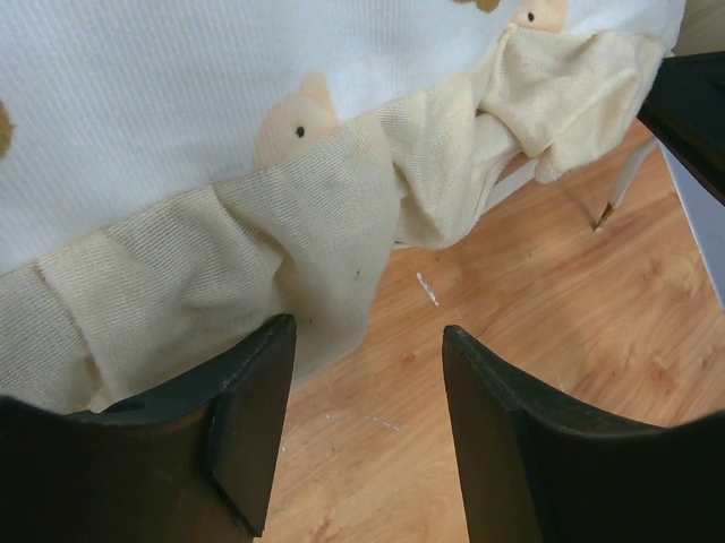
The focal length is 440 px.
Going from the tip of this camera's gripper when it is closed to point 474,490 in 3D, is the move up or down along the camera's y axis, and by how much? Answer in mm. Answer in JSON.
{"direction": "down", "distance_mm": 31}

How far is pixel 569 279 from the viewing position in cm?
37.0

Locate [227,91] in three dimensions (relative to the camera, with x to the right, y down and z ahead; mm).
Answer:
(-31, -40, 95)

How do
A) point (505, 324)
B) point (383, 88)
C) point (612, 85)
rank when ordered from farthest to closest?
1. point (505, 324)
2. point (612, 85)
3. point (383, 88)

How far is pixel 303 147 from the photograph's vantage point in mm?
112

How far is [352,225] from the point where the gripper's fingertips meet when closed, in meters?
0.042

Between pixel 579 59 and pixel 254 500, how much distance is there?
18.4 centimetres

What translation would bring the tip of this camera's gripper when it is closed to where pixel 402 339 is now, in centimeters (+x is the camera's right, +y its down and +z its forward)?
(2.1, 2.2, 12.8)

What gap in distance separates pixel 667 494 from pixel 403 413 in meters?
0.236

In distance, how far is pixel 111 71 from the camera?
81mm

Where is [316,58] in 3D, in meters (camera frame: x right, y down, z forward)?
(-0.013, -0.053, 0.106)

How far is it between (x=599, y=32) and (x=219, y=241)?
0.179m

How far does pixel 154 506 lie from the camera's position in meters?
0.060

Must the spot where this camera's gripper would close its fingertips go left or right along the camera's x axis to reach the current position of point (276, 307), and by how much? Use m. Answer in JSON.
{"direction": "left", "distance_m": 0.026}

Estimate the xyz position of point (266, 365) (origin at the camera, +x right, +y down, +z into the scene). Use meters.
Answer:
(-0.026, 0.022, 0.110)

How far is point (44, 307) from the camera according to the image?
8.5cm

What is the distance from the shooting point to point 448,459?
280 mm

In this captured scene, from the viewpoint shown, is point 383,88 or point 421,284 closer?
point 383,88

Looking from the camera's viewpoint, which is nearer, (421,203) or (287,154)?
(287,154)

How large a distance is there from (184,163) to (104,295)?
3.2 centimetres

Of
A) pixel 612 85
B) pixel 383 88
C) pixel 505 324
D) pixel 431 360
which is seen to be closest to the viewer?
pixel 383 88

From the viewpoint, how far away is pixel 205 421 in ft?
0.234

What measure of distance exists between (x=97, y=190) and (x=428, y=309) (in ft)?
0.749

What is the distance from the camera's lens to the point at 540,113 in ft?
0.527

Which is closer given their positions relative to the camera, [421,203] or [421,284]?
[421,203]

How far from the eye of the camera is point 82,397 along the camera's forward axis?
0.325ft

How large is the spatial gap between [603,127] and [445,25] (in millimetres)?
79
